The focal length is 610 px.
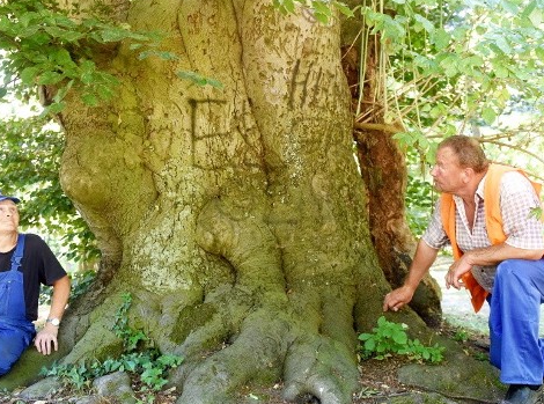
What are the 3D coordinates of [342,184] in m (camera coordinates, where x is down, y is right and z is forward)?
(-0.13, 0.54, 4.78)

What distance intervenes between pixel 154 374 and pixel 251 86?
2.26m

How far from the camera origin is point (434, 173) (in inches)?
157

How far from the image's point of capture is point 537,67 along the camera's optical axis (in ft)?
15.5

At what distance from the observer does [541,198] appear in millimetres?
3819

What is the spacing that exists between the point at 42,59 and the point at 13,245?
1546mm

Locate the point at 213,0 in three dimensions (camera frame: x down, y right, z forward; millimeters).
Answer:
(-1514, -441, 4596)

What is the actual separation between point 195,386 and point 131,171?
6.05 ft

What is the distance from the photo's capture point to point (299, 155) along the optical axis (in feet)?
15.3

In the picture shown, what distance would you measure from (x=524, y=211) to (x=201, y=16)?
2.63 meters

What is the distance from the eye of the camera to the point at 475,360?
4070mm

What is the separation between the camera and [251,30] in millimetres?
4643

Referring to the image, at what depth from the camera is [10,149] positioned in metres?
6.44

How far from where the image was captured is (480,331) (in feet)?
21.2

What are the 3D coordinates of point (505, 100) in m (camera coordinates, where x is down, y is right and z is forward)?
(-0.74, 1.69, 4.54)

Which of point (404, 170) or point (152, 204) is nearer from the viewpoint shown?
point (152, 204)

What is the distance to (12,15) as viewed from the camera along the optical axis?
3816 mm

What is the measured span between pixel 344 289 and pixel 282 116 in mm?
1382

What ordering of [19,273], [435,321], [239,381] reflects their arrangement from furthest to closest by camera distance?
[435,321], [19,273], [239,381]

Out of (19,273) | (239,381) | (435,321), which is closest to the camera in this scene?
(239,381)

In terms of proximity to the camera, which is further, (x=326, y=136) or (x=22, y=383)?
(x=326, y=136)

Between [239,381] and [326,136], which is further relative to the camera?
[326,136]

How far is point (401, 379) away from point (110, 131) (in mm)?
2728
